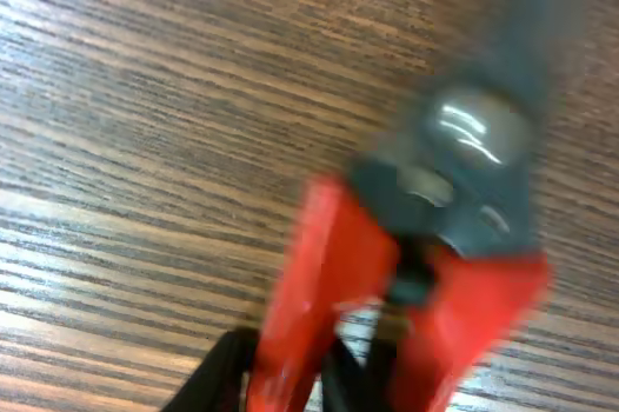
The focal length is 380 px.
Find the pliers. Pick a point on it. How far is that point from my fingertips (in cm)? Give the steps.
Where the fingertips would meet: at (279, 350), depth: about 9.5 cm
Pliers: at (416, 237), depth: about 8.5 cm
Forward = object depth - fingertip depth = 8.5 - 9.5 = -1.0 cm
Right of the fingertips: about 3.1 cm
Down from the fingertips: about -2.9 cm
Distance = sqrt(forward^2 + right^2 + down^2) = sqrt((-1.0)^2 + 3.1^2 + (-2.9)^2) = 4.4 cm
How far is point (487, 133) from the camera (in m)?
0.081
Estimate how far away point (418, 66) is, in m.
0.079
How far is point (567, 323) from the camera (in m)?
0.096
